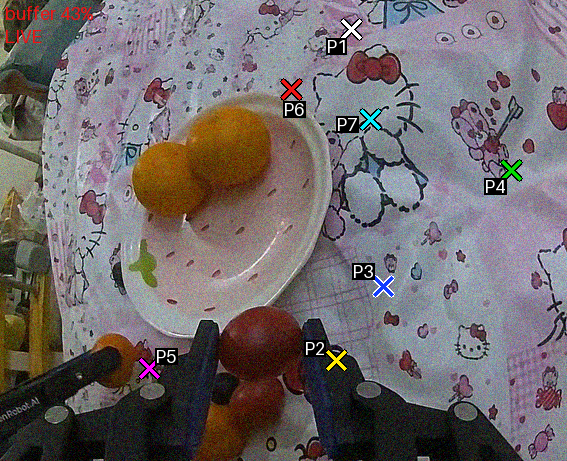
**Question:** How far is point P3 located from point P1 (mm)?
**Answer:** Close to 205 mm.

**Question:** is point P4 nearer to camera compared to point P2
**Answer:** no

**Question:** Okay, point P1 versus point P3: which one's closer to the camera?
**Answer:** That's point P3.

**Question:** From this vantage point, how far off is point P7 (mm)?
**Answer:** The depth is 200 mm.

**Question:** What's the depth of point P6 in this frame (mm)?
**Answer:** The depth is 253 mm.

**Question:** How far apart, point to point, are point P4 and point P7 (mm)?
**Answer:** 96 mm or so.

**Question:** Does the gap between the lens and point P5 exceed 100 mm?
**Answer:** yes

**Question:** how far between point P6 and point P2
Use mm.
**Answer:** My estimate is 225 mm.

